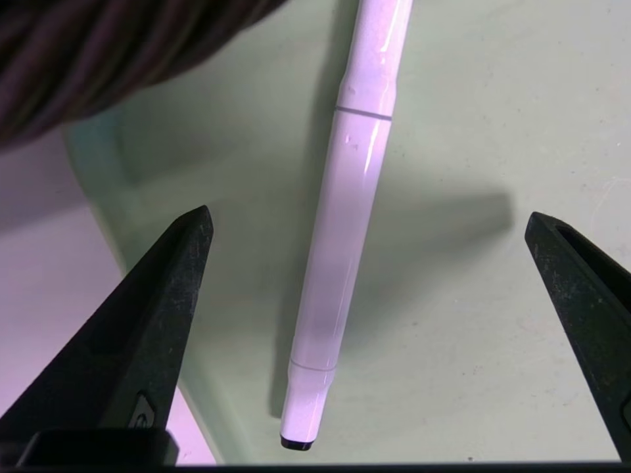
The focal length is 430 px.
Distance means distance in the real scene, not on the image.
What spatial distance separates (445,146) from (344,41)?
1.69 inches

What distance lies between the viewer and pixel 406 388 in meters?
0.154

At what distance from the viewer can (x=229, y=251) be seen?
0.463ft

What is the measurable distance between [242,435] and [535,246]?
12.5 cm

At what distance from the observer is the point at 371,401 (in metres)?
0.156

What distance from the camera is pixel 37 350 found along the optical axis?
15.7 centimetres

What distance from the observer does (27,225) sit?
0.471 feet

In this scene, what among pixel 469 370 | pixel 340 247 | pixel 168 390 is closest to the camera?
pixel 168 390

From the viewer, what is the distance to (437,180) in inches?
5.18

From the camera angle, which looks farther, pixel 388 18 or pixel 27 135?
pixel 27 135

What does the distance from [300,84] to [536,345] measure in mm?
120

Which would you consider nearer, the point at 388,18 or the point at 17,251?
the point at 388,18

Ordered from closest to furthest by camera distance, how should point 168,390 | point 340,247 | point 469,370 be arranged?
1. point 168,390
2. point 340,247
3. point 469,370

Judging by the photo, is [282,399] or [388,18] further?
[282,399]

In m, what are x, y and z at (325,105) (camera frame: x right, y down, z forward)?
(0.003, -0.039, 0.126)

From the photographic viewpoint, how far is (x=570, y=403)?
15.2 centimetres

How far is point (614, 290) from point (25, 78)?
0.159 metres

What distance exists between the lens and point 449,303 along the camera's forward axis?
143 mm

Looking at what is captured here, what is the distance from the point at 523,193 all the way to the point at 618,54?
0.047 meters

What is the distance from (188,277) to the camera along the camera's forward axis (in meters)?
0.105

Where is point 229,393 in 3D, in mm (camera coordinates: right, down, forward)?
(-31, 58, 157)

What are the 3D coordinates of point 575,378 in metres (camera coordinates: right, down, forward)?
(0.096, 0.052, 0.150)

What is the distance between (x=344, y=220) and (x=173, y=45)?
0.228 ft
